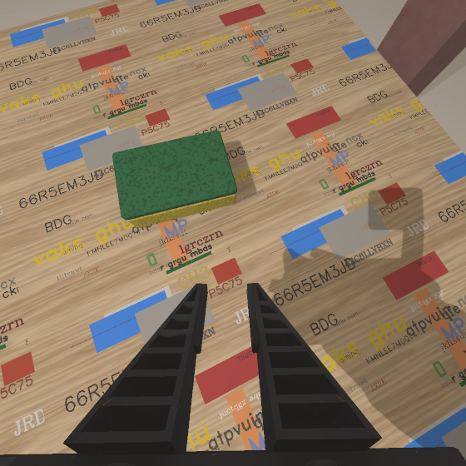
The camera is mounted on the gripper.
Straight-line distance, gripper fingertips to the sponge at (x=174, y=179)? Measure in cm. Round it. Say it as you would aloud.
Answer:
Eleven centimetres
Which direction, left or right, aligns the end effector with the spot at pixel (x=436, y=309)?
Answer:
Right
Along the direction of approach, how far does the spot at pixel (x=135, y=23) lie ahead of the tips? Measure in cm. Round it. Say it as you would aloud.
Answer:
Twenty-nine centimetres
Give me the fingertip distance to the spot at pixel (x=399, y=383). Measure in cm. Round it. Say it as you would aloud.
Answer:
Eighteen centimetres
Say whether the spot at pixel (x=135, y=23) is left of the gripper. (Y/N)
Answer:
Y
